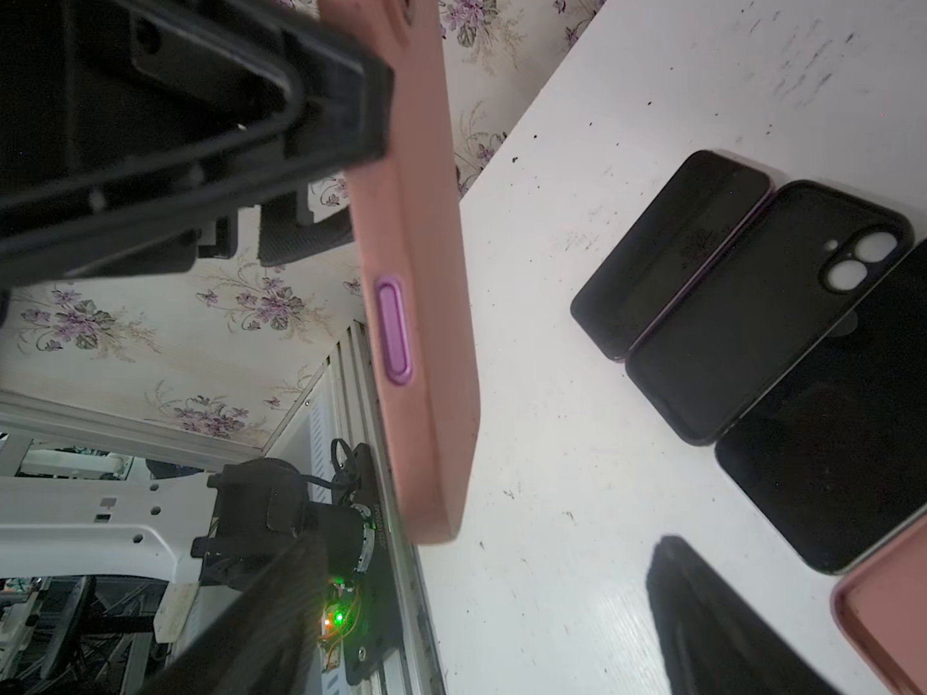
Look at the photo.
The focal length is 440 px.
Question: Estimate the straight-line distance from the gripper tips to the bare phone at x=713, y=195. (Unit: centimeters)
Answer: Something like 28.1 centimeters.

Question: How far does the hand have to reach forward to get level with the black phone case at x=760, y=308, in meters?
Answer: 0.158 meters ahead.

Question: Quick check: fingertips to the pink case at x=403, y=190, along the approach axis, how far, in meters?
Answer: Around 0.025 meters forward.

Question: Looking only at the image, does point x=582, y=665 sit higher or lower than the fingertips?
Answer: In the image, point x=582, y=665 appears lower than the fingertips.

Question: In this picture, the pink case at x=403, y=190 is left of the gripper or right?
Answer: Going by the photo, left.

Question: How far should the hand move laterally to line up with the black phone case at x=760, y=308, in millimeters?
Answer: 160 millimeters to the right to line up with the black phone case at x=760, y=308.

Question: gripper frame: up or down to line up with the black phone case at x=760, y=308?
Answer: To aim directly at the black phone case at x=760, y=308, the end effector must shift, in its own frame, down.

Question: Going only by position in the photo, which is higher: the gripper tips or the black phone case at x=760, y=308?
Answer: In the photo, the black phone case at x=760, y=308 appears higher than the gripper tips.

